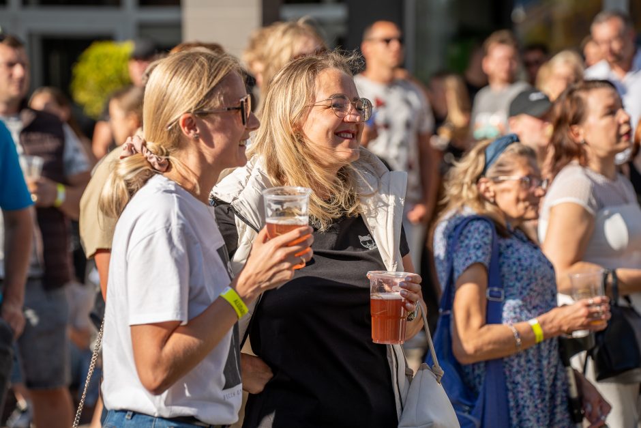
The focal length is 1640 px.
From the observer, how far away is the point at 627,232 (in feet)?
25.9

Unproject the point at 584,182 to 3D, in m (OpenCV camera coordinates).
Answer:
(1.27, -0.15, 7.88)

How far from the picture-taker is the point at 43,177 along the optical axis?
10068mm

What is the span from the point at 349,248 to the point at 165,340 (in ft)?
4.63

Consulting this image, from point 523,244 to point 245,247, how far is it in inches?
79.3

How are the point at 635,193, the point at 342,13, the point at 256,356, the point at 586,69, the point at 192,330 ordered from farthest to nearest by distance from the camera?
1. the point at 342,13
2. the point at 586,69
3. the point at 635,193
4. the point at 256,356
5. the point at 192,330

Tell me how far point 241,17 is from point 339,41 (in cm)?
1018

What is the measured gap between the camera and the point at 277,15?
1526 cm

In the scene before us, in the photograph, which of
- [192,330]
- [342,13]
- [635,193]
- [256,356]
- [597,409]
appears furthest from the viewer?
[342,13]

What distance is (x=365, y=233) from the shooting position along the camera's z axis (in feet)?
18.5

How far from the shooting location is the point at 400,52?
13283mm

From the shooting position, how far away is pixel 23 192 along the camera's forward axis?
796 cm

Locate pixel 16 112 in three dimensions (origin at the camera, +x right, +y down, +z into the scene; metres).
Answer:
(-1.87, -0.62, 10.06)

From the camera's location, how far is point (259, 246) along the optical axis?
449cm

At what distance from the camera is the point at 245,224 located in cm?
527

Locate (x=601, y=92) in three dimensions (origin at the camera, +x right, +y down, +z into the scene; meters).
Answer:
(1.42, -0.61, 8.25)

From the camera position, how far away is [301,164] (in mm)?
5605

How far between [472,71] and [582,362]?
1064 centimetres

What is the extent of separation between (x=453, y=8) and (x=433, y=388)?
53.2ft

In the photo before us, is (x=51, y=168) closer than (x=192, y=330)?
No

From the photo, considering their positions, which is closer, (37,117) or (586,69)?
(37,117)

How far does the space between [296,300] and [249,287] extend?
3.04 feet
